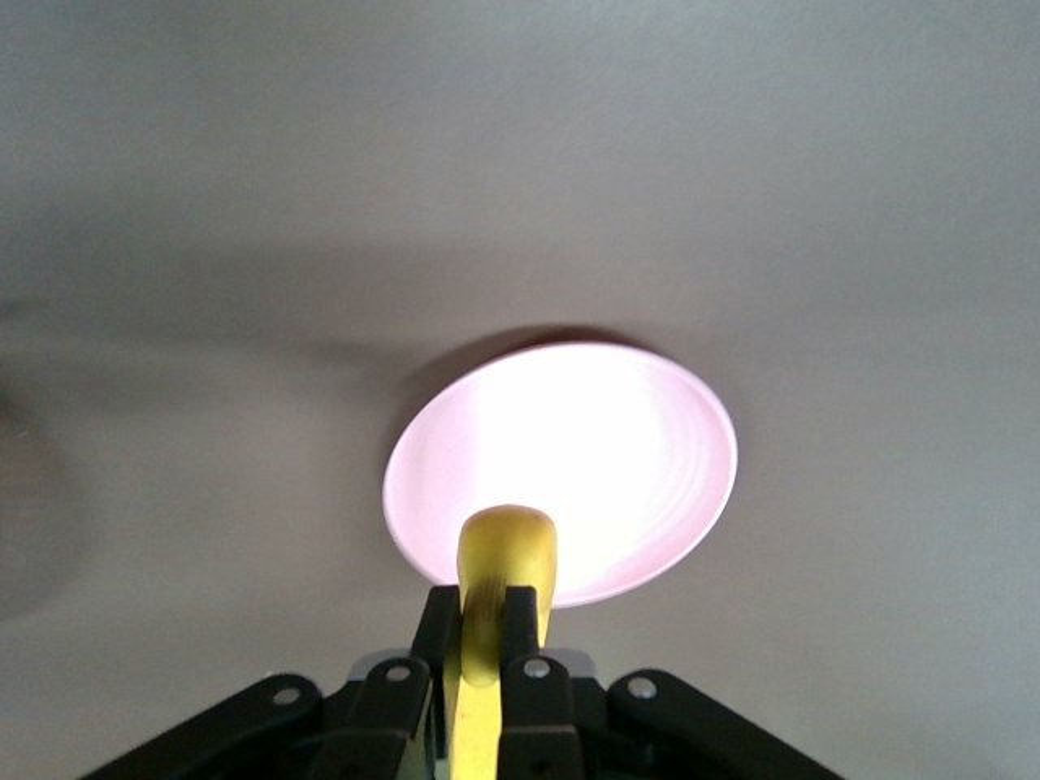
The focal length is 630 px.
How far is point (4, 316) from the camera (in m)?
0.284
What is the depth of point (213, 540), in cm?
37.7
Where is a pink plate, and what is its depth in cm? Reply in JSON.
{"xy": [605, 437], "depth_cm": 34.9}
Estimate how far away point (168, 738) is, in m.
0.098
